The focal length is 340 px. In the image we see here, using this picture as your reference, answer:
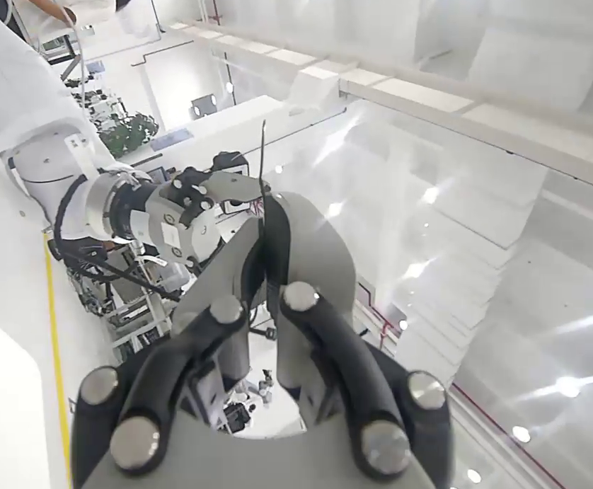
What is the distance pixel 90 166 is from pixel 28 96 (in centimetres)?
8.8

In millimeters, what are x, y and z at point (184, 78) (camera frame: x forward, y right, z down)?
(5473, -1863, -2887)

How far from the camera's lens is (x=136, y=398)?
66 mm

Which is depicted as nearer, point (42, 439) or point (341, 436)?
point (341, 436)

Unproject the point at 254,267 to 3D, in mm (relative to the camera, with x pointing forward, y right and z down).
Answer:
(110, -12, 7)

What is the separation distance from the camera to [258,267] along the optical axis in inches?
4.45

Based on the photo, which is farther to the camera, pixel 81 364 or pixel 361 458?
pixel 81 364

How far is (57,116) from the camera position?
290mm

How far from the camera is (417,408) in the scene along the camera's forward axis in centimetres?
7.2

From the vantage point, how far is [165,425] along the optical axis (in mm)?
62

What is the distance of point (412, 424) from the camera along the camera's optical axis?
70 mm

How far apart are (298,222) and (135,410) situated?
0.066 metres

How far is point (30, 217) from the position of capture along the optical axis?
0.308 m

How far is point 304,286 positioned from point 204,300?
0.028 meters

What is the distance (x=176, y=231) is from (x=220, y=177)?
0.065 m

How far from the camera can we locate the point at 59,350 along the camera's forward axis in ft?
8.320

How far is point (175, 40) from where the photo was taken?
16.994 ft

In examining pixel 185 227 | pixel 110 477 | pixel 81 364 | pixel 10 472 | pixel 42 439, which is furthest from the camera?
pixel 81 364

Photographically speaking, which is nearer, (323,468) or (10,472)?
(323,468)

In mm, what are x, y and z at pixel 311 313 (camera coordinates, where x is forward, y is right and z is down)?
(86, 4, 17)

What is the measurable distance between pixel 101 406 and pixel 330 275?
66 millimetres

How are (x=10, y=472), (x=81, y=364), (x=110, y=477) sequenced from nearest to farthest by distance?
(x=110, y=477) → (x=10, y=472) → (x=81, y=364)

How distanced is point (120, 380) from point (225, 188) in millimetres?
193
